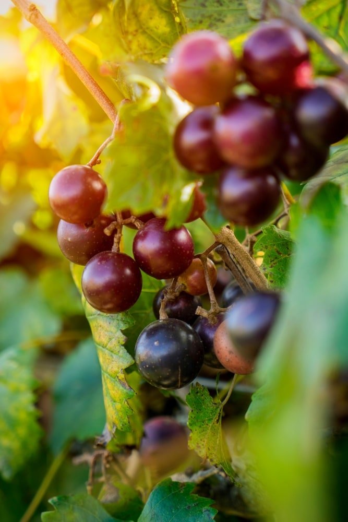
How wide is the grape at [277, 58], so I know how far to open the claw? Reply in plain English.

The width across the grape at [277, 58] works out to 2.2 centimeters.

If you measured straight from the grape at [277, 58] to the green leaf at [147, 159] with a ruler, what would you get? Reply in plain English.

The estimated distance from the green leaf at [147, 159] to the grape at [277, 58] is 6.1 centimeters.

